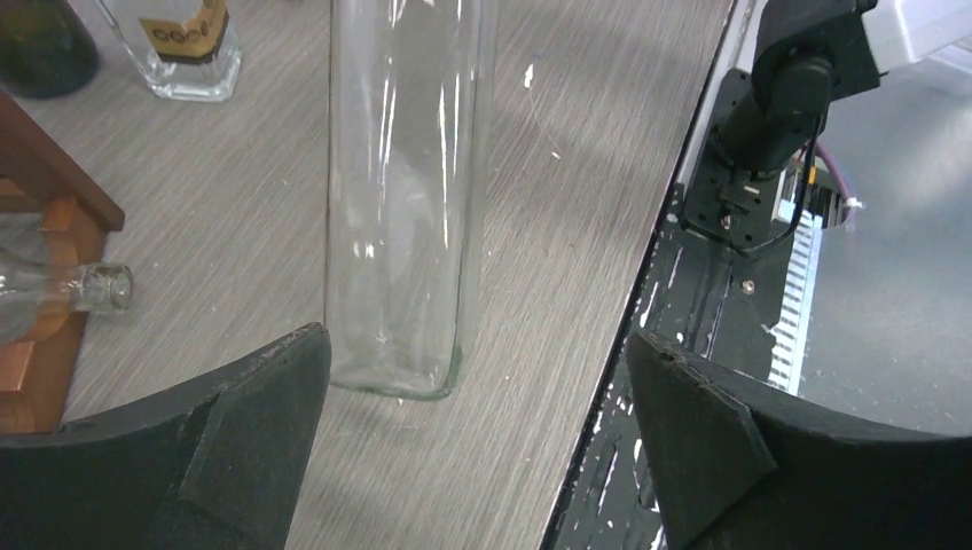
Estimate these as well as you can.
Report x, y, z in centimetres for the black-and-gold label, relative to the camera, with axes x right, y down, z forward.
[-20.8, -16.4, 34.1]
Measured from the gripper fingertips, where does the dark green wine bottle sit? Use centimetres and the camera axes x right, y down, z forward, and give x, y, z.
[-30.9, -17.8, 20.1]
